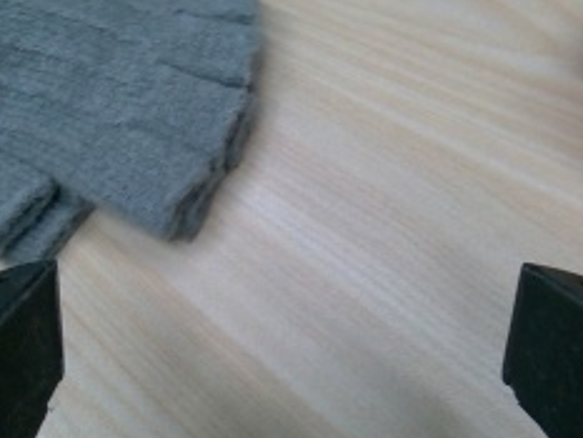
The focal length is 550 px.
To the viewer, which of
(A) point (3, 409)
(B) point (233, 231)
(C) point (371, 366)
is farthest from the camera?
(B) point (233, 231)

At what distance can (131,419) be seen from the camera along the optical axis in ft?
0.409

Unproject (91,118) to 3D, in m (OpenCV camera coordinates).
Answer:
(-0.059, -0.030, 0.156)

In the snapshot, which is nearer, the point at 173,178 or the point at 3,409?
the point at 3,409

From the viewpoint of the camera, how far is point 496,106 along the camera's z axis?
16.8 cm

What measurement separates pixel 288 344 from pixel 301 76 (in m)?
0.089

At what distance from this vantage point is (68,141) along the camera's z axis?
0.153 meters

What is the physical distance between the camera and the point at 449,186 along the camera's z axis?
0.155 meters

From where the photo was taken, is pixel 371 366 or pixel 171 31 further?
pixel 171 31

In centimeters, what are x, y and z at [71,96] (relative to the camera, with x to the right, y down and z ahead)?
(-6.6, -3.7, 15.9)

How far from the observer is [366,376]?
12.9 centimetres

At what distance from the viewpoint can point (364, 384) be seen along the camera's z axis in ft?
0.419

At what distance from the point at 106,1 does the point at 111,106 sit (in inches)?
1.55

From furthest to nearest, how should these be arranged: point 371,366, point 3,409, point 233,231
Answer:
point 233,231, point 371,366, point 3,409

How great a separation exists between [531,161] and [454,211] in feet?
0.089

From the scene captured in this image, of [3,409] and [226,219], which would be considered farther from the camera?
[226,219]

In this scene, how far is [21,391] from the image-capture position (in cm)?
7.2

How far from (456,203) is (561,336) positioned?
0.235ft

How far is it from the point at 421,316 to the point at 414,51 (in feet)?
0.295

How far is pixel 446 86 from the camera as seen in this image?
17.3 centimetres

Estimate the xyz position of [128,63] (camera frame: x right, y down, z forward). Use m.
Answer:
(-0.050, -0.047, 0.163)

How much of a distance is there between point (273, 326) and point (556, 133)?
0.316 feet

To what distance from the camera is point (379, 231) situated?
5.83 inches
